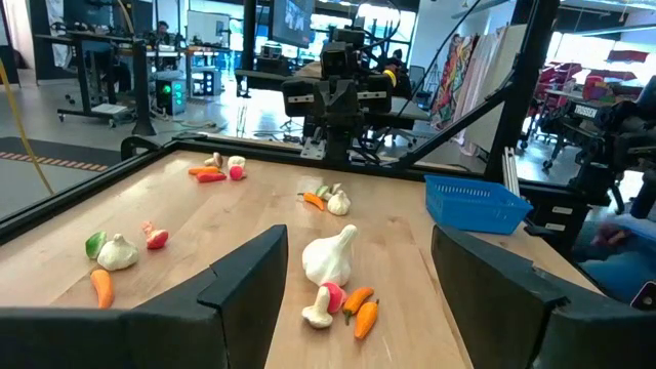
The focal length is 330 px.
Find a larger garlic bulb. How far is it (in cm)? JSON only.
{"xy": [326, 252], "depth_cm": 35.7}
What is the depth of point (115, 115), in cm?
372.3
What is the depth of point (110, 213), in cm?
45.6
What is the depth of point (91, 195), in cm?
49.3
